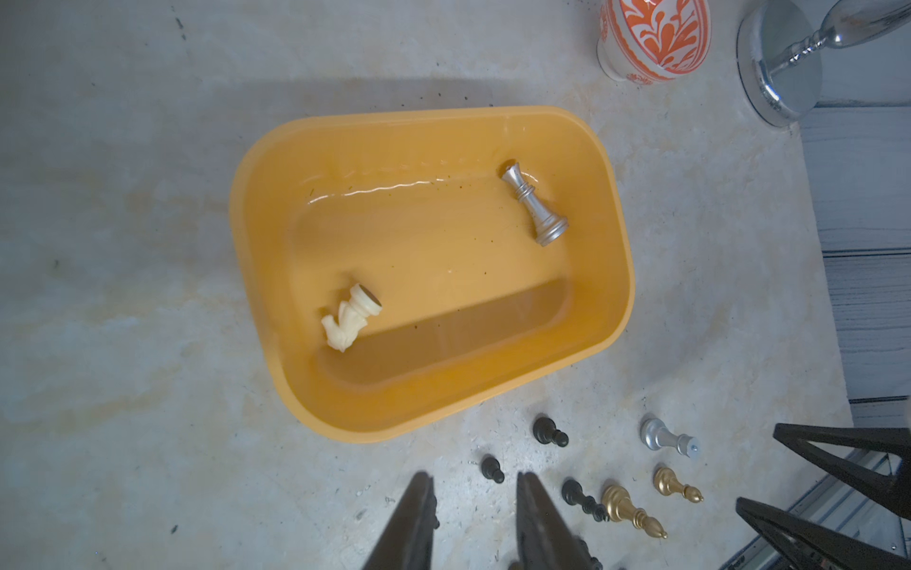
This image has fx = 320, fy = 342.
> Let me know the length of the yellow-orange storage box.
24.2 centimeters or so.
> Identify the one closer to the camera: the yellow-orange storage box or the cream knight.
The yellow-orange storage box, it seems.
